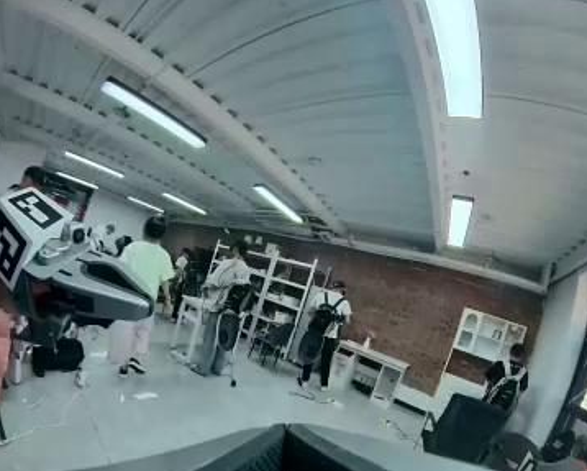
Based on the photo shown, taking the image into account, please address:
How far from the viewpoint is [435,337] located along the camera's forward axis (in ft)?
13.88

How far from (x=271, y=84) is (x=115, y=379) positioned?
138.80 inches

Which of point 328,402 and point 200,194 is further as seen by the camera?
point 200,194

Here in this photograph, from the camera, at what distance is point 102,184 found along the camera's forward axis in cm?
619.7

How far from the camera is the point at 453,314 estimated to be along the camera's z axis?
4220mm

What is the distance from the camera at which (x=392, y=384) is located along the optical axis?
3.97m

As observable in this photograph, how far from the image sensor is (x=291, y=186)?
14.248 ft

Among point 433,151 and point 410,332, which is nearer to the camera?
point 433,151

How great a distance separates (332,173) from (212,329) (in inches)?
113.38

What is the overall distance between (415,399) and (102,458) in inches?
200.29

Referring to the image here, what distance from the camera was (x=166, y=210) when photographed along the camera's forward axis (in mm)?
7273

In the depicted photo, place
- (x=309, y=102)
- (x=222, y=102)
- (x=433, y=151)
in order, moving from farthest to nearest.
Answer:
(x=222, y=102)
(x=309, y=102)
(x=433, y=151)

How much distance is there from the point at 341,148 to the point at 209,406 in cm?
346.3

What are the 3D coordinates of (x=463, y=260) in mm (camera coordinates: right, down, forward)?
(3368, 328, 4468)

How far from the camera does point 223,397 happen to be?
2490mm

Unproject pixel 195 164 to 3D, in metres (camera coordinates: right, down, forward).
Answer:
(-2.010, -1.545, 5.151)

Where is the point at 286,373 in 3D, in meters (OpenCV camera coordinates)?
(-0.123, 2.513, 4.084)

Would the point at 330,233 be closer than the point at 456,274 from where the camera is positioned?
No

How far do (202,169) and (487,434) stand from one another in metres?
6.22

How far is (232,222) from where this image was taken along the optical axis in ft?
23.72

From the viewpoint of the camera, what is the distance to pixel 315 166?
12.621 ft

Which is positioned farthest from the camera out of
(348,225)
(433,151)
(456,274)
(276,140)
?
(348,225)

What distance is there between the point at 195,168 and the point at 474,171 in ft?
16.19
